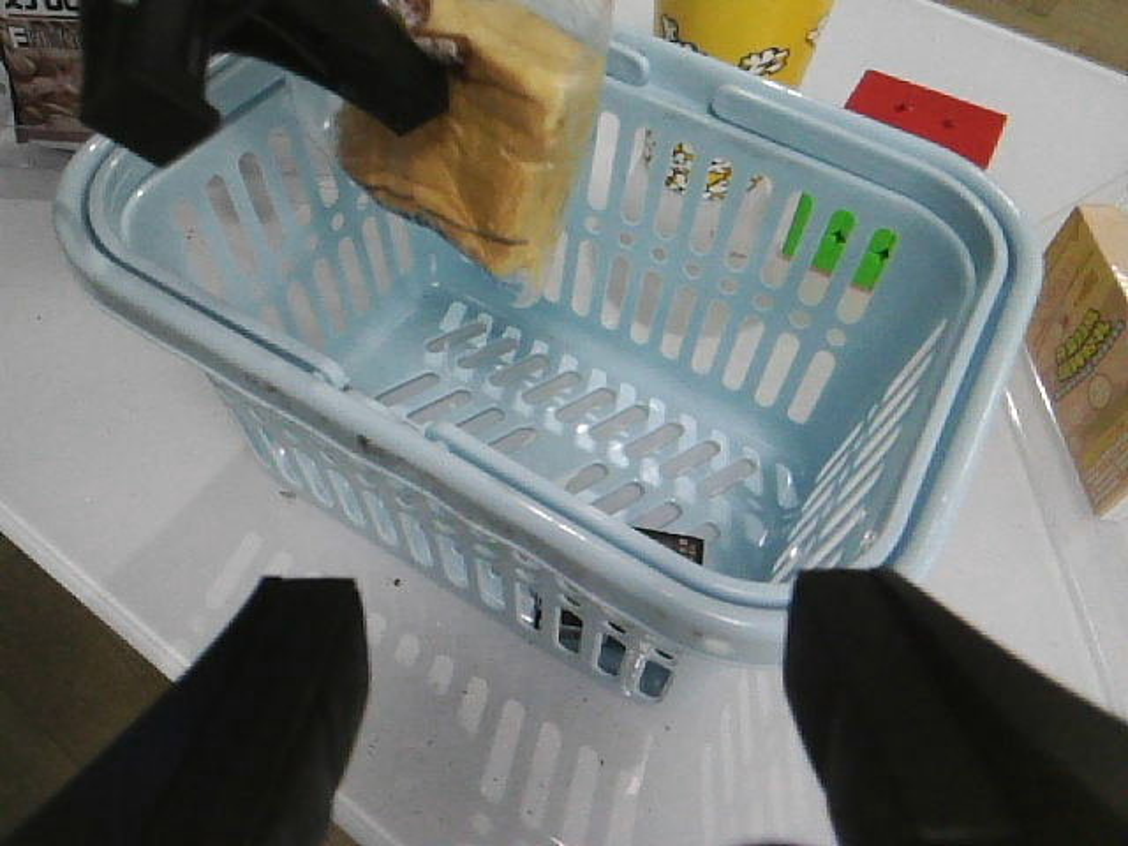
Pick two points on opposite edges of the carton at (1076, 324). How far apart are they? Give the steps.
Real size ≈ 14.7 cm
Edge pixels: (1076, 208), (1076, 474)
Apparent size = 474 - 208 = 266 px
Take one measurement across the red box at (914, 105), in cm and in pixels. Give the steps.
Real size ≈ 8.8 cm
Edge pixels: (859, 81), (997, 143)
Apparent size = √((997 - 859)² + (143 - 81)²) = 151 px
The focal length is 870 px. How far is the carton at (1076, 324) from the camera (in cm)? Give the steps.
Distance = focal length × real size / apparent size = 870 × 14.7 / 266 = 48.1 cm
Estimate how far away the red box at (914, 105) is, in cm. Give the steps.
Distance = focal length × real size / apparent size = 870 × 8.8 / 151 = 50.7 cm
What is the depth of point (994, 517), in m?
0.464
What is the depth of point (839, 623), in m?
0.102
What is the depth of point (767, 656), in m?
0.229
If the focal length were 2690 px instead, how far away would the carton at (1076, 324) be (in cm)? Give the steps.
Distance = focal length × real size / apparent size = 2690 × 14.7 / 266 = 148.7 cm
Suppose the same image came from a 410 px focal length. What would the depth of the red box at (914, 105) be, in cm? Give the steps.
Distance = focal length × real size / apparent size = 410 × 8.8 / 151 = 23.9 cm
